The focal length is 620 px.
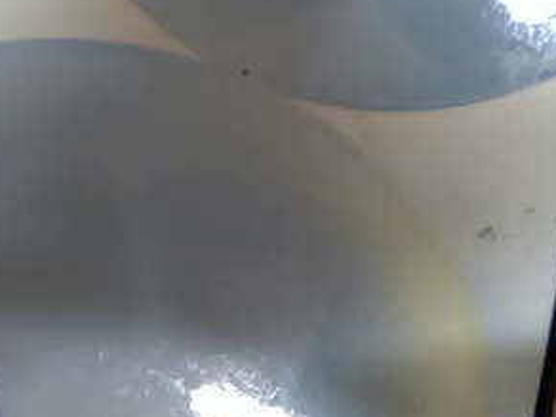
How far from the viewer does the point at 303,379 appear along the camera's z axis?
8.3cm

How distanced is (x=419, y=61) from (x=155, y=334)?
0.048 m

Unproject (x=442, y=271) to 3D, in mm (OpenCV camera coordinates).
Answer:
(21, 8, 78)

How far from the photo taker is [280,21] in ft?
0.231

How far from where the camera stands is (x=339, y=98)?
2.85 inches

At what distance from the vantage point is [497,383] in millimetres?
83

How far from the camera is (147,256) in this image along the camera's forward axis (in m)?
0.079

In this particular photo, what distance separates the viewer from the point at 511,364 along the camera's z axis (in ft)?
0.271

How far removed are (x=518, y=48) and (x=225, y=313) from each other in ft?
0.156

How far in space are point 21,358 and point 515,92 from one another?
73 millimetres

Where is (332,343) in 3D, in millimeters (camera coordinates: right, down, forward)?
(7, 18, 81)

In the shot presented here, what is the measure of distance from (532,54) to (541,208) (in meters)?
0.019

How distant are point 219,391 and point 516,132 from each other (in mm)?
51

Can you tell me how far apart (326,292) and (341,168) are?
0.053ft

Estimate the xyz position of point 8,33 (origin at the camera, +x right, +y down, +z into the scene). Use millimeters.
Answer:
(-31, -20, 72)

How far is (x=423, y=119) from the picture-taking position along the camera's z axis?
0.239ft

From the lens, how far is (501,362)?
0.083 metres

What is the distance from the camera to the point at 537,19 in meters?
0.069
